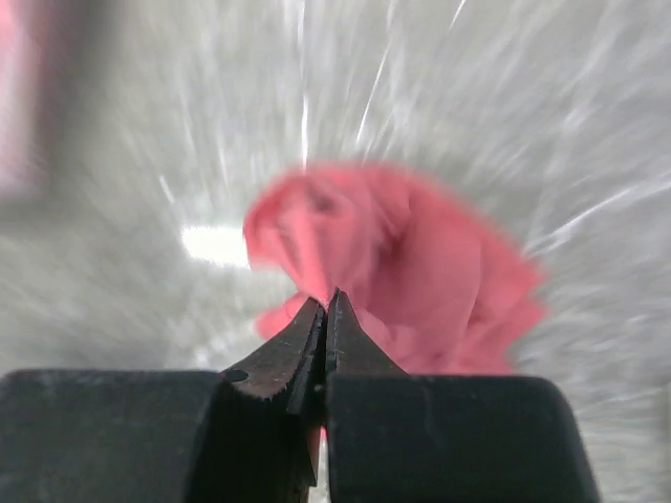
Operator: Has the spot at pixel [463, 59] got more than 900 millimeters of space between it and the camera? Write 1 for yes and 0 for no.
Robot: 0
Operator: From this vantage point, how far off is the spot at pixel [116, 126]?
Robot: 457 millimeters
Operator: Please report the distance between the lens and the spot at pixel [373, 369].
Robot: 79 millimeters
Operator: Quick sanity check: the spot at pixel [129, 368] more than 230 millimeters out from the camera? Write 1 for yes and 0 for no.
Robot: 1
